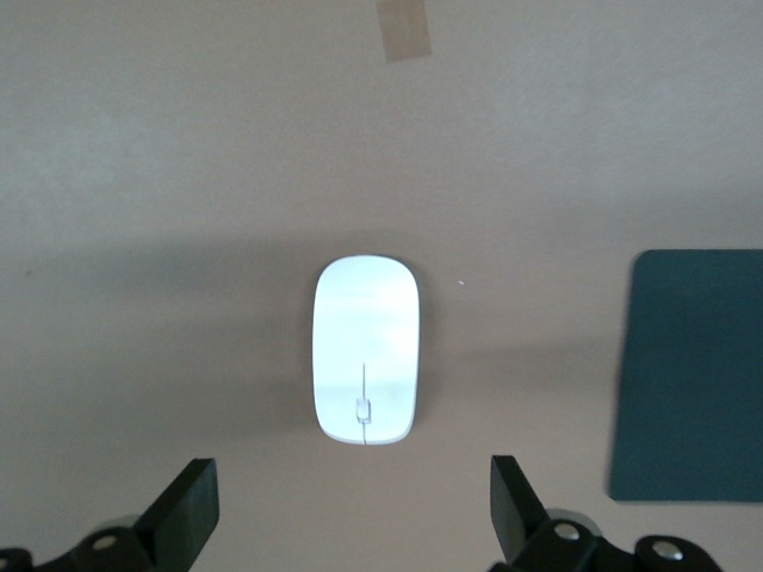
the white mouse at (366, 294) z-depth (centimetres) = 25.1
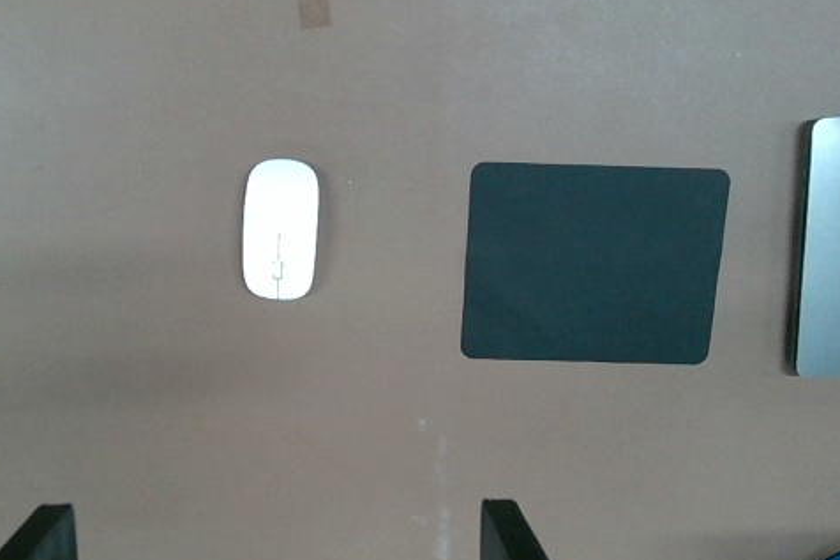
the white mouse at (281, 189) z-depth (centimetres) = 53.6
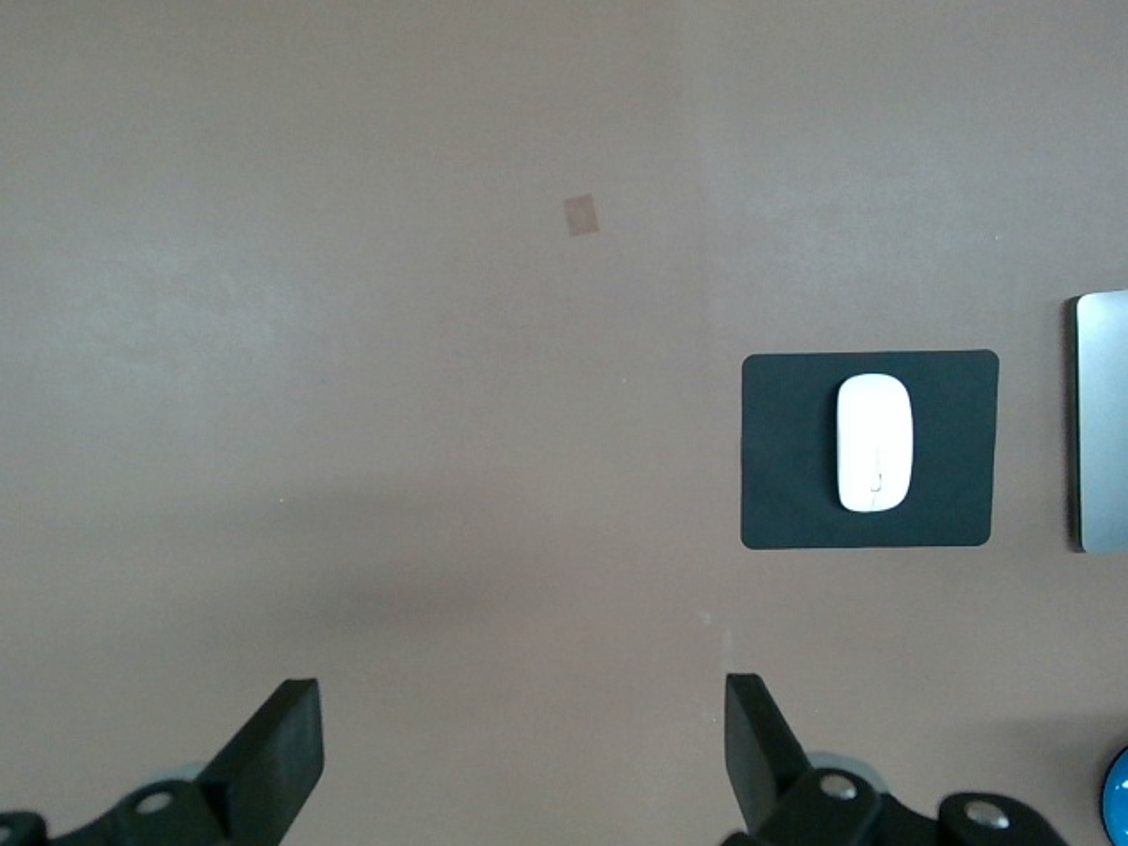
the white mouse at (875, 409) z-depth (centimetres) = 53.9
